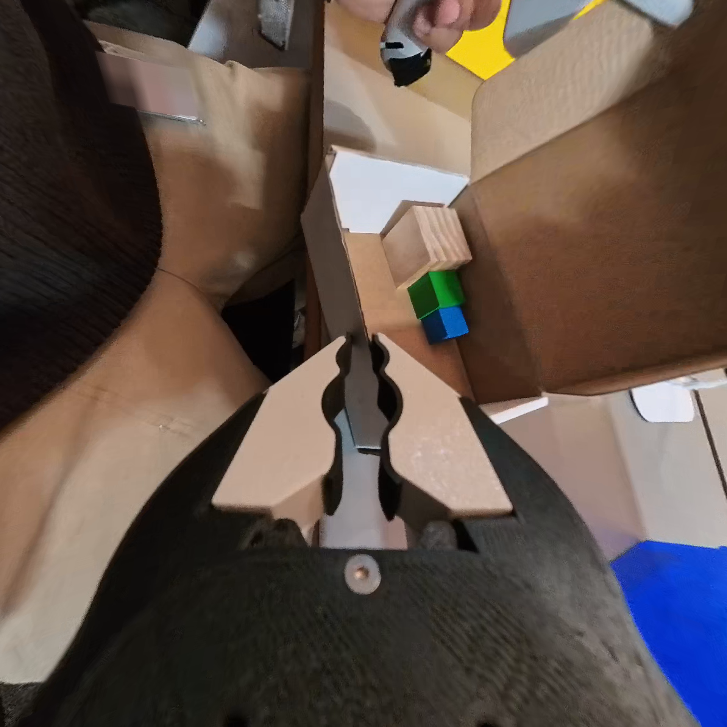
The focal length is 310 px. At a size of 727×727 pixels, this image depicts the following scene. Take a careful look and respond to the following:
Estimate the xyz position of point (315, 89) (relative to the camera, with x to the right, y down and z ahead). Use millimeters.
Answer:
(-40, -226, 252)

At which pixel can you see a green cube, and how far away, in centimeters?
[436, 293], 20.4 centimeters

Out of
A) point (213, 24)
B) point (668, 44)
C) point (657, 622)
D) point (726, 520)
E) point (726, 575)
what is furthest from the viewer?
point (213, 24)

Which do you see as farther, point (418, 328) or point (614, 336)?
point (418, 328)

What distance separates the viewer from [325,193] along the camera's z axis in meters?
0.163

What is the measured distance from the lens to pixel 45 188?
5.28 inches

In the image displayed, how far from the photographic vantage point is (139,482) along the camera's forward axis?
175mm

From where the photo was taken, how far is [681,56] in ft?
0.463

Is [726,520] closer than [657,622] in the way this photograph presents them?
No

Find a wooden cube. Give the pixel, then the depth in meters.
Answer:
[426, 244], 0.192 meters

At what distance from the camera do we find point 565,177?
17.4cm

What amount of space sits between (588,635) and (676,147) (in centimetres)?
21.2

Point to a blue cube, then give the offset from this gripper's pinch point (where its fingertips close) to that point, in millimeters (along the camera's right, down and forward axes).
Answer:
(446,324), offset (56, -12, 53)

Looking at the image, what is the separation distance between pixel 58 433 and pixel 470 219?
0.280 m

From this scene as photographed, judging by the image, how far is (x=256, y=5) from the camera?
58.2 cm

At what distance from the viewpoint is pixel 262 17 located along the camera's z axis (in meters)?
0.596

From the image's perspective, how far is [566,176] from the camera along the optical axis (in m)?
0.174

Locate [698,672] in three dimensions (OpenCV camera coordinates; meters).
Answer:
(0.152, 0.140, 0.138)

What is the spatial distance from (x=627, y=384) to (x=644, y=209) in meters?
0.090

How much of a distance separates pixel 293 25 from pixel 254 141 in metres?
0.635
